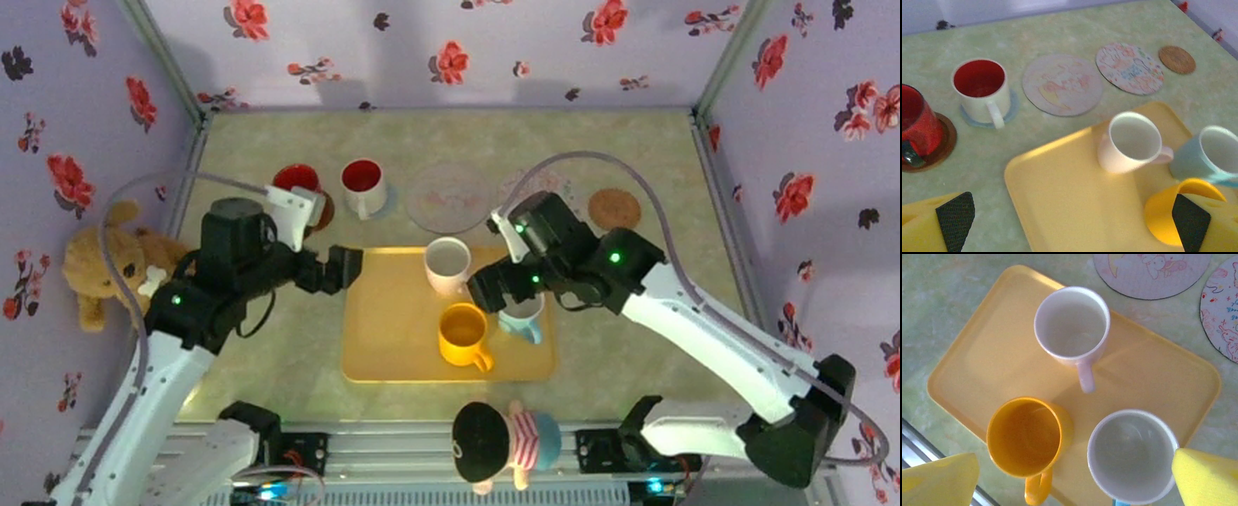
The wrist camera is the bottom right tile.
According to the camera on the gripper, do we move up or down to point at the pale pink cup at (x=1071, y=324)? up
Relative to my gripper, is the yellow tray at (x=991, y=354) on the left or the right? left
Figure out the distance from the fingertips to the orange cup at (x=1025, y=435). Use millimeters. Digits only. 219
Looking at the gripper, is the light blue cup at (x=1132, y=456) off to its left or its right? right
how far in front of the tool tip is the yellow tray at (x=991, y=354), along the approach
Use millimeters. Digits only. 255
Still short of the light blue cup at (x=1132, y=456) after the jaws advance 100 mm straight ahead? Reply YES or NO. YES
